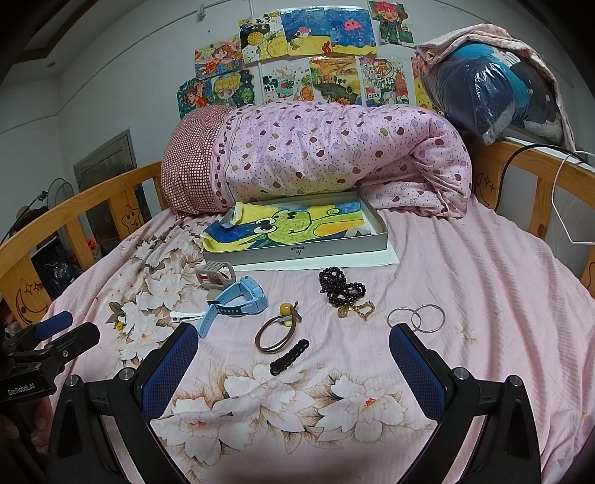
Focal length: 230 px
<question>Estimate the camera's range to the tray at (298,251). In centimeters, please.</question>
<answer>39.7 centimeters.</answer>
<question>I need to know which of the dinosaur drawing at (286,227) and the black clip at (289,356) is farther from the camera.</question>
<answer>The dinosaur drawing.</answer>
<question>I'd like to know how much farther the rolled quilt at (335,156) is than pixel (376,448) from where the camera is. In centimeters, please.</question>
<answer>34.2 centimeters.</answer>
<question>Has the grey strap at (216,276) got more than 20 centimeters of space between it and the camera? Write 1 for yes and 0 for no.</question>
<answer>1</answer>
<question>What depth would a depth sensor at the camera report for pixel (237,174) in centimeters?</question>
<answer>54.3 centimeters.</answer>
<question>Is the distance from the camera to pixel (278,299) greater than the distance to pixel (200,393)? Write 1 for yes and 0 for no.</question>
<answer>1</answer>
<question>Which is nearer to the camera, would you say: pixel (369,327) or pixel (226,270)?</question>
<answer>Pixel (369,327).</answer>
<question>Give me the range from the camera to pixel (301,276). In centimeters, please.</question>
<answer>36.5 centimeters.</answer>
